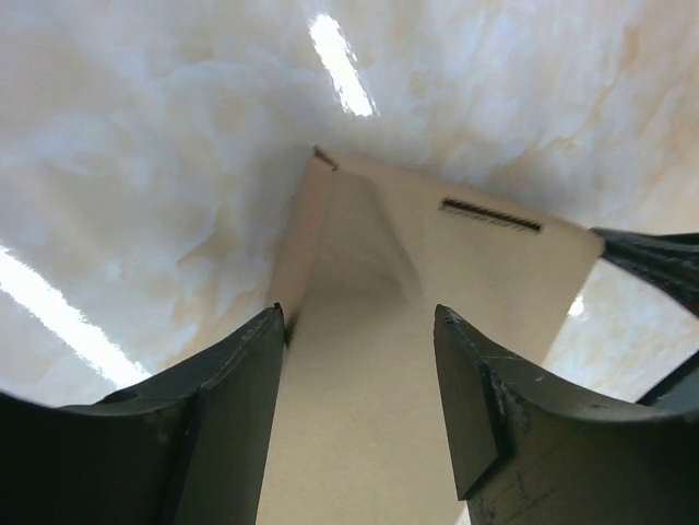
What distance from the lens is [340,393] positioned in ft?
0.537

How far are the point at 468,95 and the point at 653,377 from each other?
0.306 meters

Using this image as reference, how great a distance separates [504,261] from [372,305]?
56 mm

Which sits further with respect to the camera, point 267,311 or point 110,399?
point 267,311

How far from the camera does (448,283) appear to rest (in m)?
0.162

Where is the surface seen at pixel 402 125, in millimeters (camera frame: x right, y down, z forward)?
(19, -56, 175)

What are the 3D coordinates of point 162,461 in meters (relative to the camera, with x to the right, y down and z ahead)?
(-0.028, 0.028, 0.060)

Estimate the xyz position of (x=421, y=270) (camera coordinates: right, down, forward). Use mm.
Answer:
(24, 3, 155)

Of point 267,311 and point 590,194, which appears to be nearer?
point 267,311

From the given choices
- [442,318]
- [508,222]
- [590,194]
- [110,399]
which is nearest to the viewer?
[110,399]

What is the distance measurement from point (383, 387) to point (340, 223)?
0.072 metres

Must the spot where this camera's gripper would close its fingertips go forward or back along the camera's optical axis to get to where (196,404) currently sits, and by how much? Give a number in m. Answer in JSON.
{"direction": "back", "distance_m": 0.076}

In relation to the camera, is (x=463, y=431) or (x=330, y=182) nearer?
(x=463, y=431)

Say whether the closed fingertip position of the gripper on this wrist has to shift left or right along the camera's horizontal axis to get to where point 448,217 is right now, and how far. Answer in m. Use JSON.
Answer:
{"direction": "right", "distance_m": 0.032}

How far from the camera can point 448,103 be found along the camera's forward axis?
17.9cm

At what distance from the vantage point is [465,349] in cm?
10.4

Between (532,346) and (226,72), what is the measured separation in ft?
0.550

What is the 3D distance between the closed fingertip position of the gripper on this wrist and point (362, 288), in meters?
0.011

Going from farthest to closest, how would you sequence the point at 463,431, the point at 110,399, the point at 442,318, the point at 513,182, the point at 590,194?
the point at 590,194 → the point at 513,182 → the point at 442,318 → the point at 463,431 → the point at 110,399

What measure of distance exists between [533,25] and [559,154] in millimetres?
64

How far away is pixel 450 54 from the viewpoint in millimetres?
171

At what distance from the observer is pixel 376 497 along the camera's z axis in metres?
0.191

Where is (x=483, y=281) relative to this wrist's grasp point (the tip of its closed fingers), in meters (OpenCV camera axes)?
(0.050, -0.012, 0.019)

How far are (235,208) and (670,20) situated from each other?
23.2 cm

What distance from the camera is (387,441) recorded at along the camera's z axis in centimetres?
18.2

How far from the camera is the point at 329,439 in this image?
0.556 ft

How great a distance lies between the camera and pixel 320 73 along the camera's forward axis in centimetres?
15.4
